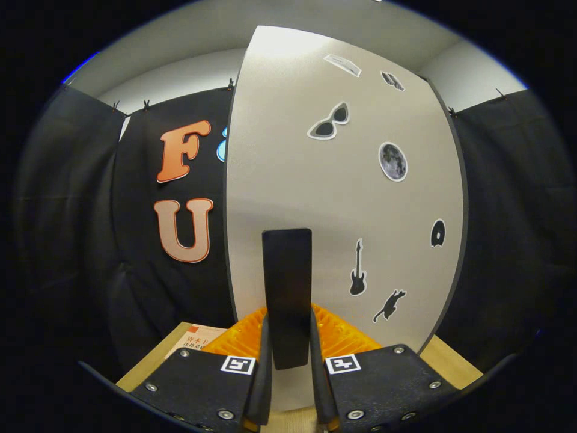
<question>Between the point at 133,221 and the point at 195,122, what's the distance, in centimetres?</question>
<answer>Around 62.3 centimetres.</answer>
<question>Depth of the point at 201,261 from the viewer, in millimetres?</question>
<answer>Depth: 772 millimetres.</answer>
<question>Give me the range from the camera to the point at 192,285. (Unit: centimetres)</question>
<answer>Looks like 78.1 centimetres.</answer>
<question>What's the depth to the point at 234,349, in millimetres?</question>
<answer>83 millimetres or so.</answer>
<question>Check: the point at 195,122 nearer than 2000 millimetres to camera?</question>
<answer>Yes</answer>
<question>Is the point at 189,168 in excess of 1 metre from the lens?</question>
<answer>No</answer>
